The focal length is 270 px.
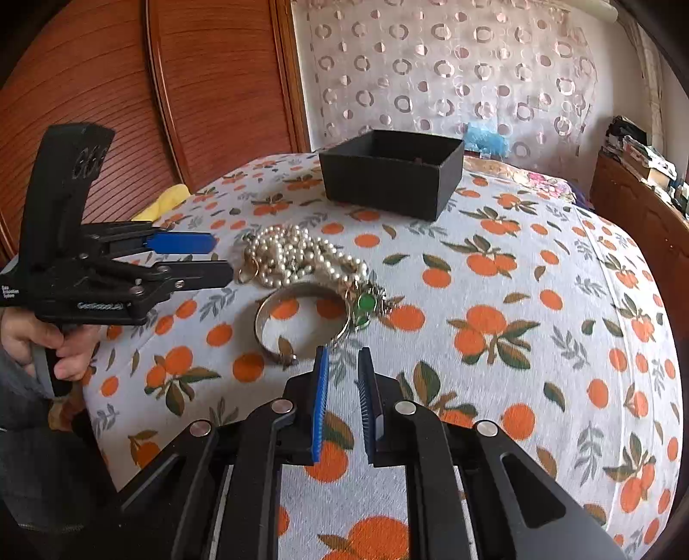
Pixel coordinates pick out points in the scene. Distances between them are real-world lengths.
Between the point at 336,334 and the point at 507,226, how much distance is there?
20.0 centimetres

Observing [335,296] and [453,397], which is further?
[335,296]

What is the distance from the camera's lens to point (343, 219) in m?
0.25

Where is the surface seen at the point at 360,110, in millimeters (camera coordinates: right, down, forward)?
(144, -1480, 1810)

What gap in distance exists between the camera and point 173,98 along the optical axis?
1.968 ft

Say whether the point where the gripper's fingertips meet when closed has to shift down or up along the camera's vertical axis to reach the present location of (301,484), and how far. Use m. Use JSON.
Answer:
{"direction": "down", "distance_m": 0.054}

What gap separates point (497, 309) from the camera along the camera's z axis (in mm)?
156

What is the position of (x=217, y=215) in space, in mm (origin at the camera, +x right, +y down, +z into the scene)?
(-162, -97, 307)

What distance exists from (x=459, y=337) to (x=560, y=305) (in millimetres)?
93

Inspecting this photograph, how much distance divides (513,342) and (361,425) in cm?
10.4

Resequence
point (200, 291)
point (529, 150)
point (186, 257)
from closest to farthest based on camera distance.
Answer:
point (200, 291) → point (186, 257) → point (529, 150)

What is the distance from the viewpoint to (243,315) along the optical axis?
178 mm

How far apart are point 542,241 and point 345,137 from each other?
7.365 ft

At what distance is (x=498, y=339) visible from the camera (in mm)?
140

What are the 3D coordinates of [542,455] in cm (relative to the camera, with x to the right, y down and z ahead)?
(10.1, 8.4, 8.6)

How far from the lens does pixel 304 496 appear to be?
0.309ft

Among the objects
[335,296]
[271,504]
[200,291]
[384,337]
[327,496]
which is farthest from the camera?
[200,291]

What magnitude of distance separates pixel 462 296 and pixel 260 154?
4.063 ft

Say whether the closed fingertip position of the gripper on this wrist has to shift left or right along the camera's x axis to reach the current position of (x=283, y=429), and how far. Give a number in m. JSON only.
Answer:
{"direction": "left", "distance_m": 0.019}

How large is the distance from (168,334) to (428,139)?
34.9cm

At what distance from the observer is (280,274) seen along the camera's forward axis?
0.653ft

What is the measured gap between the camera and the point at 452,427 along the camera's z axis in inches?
2.70

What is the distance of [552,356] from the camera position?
12.3 cm

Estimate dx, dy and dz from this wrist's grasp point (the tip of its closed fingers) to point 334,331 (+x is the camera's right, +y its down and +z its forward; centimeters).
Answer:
(-0.6, -1.2, 3.2)

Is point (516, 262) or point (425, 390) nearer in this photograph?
point (425, 390)

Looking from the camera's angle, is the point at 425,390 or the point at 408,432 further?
the point at 425,390

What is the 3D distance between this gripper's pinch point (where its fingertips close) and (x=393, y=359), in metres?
0.03
